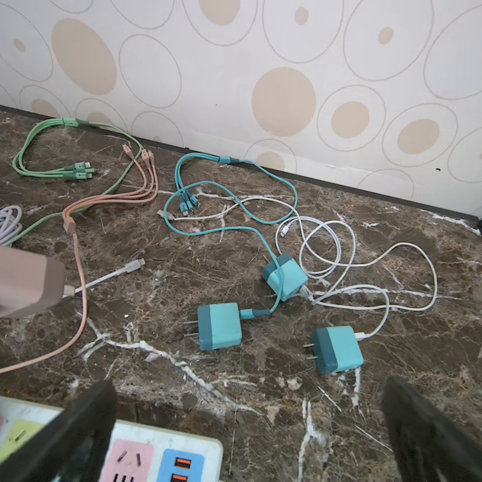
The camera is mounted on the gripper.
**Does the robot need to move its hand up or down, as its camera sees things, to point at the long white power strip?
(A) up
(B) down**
B

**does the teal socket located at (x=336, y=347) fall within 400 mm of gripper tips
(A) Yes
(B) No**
A

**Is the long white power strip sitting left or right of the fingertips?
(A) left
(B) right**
A

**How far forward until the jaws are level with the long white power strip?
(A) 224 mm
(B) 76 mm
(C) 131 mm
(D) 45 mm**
B

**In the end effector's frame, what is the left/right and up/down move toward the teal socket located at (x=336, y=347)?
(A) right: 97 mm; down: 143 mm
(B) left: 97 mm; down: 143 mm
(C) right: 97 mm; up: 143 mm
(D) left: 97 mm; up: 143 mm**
A

